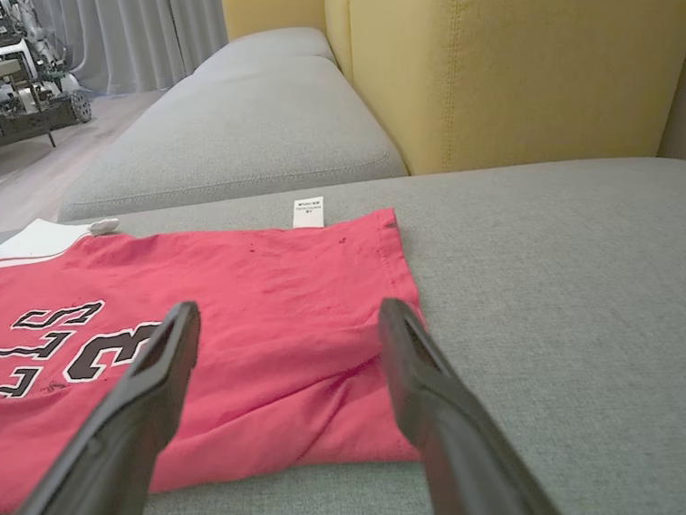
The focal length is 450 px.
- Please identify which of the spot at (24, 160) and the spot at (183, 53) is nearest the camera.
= spot at (24, 160)
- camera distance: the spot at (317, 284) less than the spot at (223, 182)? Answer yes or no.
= Yes
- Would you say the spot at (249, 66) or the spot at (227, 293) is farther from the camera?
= spot at (249, 66)
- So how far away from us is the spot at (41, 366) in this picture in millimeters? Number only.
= 251
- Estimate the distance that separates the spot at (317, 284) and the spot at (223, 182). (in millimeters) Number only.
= 382
